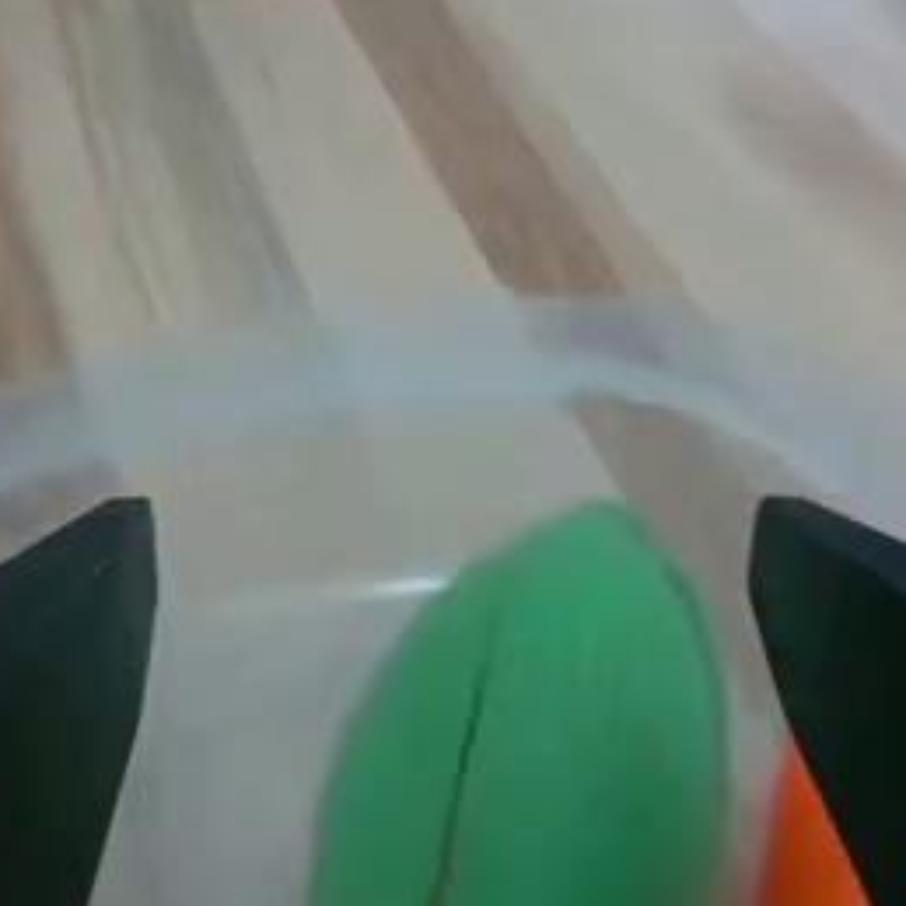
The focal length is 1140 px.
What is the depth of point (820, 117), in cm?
32.1
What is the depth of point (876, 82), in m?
0.338
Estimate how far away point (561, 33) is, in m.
0.341
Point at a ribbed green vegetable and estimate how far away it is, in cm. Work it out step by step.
Location: (529, 778)
Endpoints: (348, 736), (722, 736)
Span in the image = 722 - 348 = 374 px
True span ~ 4.6 cm
Depth = focal length * true span / span in the image = 1140 * 4.6 / 374 = 14.0 cm
